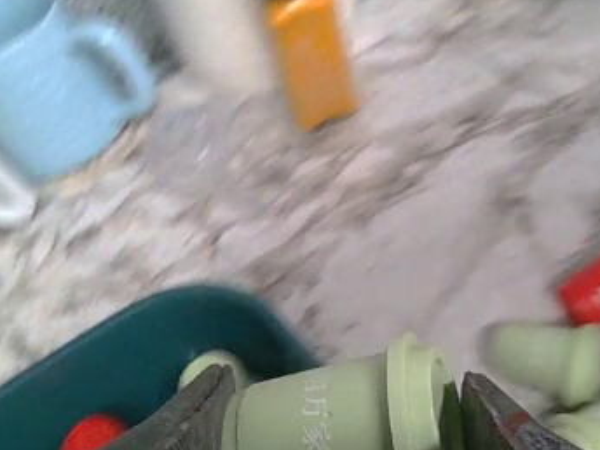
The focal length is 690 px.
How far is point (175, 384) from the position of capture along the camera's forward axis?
1.042 ft

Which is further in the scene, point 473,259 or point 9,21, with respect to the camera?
point 9,21

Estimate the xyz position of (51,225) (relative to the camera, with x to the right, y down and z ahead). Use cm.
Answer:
(-15.4, 0.2, 44.2)

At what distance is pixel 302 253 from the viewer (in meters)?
0.379

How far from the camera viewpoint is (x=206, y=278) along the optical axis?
383 millimetres

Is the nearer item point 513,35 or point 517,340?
point 517,340

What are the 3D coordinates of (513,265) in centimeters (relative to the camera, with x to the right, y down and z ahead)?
(10.9, 2.1, 34.1)

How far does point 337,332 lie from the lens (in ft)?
1.110

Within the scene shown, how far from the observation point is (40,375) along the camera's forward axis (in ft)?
0.921

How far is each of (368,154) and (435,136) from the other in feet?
0.137

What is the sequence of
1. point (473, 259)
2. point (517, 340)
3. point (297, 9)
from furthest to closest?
point (297, 9) → point (473, 259) → point (517, 340)

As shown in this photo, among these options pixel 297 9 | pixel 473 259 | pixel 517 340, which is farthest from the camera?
pixel 297 9

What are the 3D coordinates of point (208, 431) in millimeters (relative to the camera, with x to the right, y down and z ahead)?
(-14, 32, 104)

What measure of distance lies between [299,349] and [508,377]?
106mm

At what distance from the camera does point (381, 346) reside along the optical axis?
32.7 centimetres

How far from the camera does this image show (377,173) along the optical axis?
0.408 metres

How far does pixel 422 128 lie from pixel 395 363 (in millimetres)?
313

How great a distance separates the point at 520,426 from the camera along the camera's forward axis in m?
0.102

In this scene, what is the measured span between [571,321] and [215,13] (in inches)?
10.91

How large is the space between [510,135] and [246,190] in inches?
6.35

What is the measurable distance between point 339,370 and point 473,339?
0.195 metres

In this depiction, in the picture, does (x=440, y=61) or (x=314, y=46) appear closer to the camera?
(x=314, y=46)

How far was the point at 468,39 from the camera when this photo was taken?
478 mm
